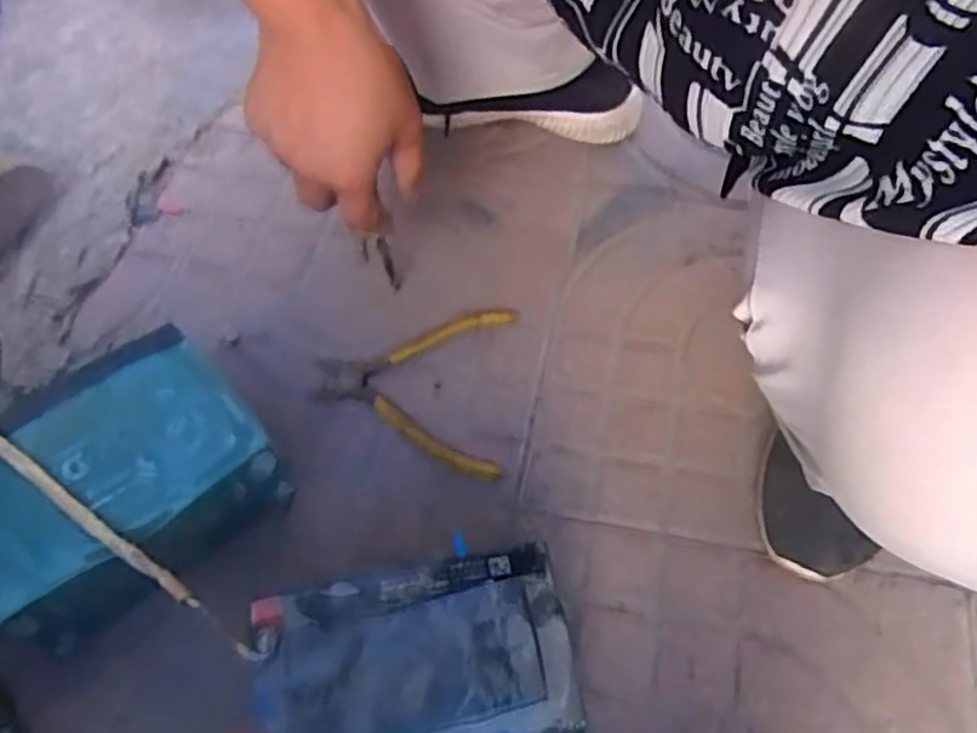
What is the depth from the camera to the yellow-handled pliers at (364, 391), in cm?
55.7
